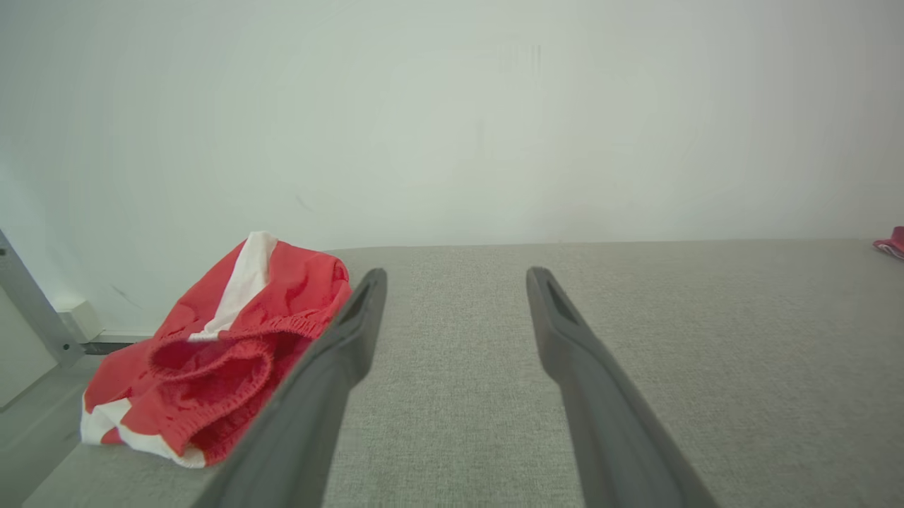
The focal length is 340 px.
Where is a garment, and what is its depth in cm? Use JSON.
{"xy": [180, 389], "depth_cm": 21.7}
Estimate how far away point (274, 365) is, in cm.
25.2
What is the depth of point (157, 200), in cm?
61.3
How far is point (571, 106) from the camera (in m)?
0.53
